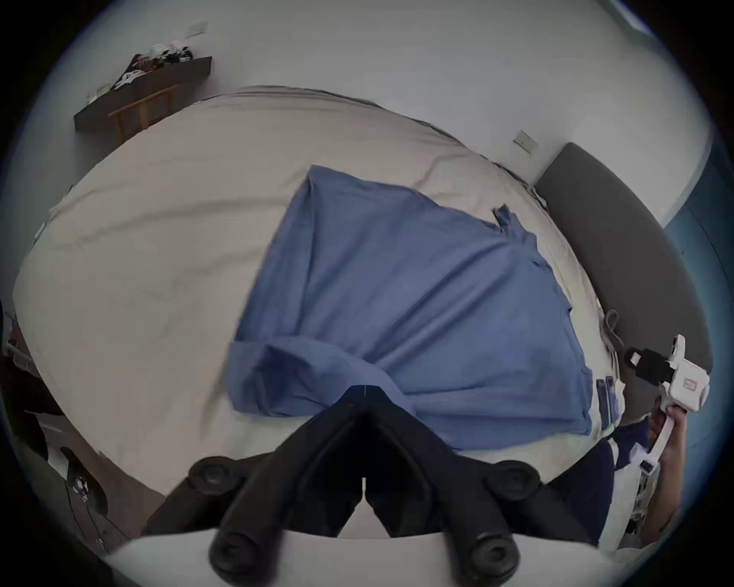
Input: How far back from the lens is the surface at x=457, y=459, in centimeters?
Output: 5.2 cm
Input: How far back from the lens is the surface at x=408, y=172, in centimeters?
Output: 46.5 cm
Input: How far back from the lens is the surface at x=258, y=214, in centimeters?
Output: 25.8 cm
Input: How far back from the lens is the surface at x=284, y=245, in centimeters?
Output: 24.2 cm
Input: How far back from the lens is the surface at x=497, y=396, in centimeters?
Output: 21.9 cm
